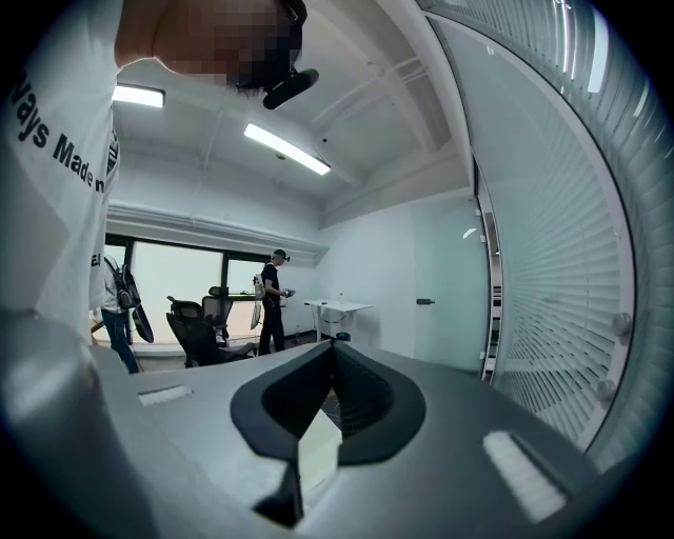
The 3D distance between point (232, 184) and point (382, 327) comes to 11.3 ft.
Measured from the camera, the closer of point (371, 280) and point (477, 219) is point (477, 219).
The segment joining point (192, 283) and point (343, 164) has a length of 10.8 ft.
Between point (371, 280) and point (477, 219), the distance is 5.7 ft.
